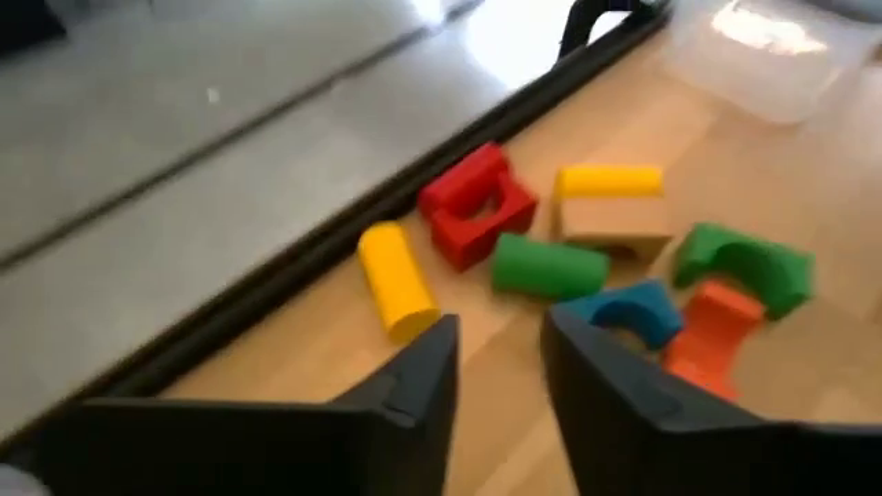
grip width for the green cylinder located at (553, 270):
0.030 m
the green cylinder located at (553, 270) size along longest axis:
0.060 m
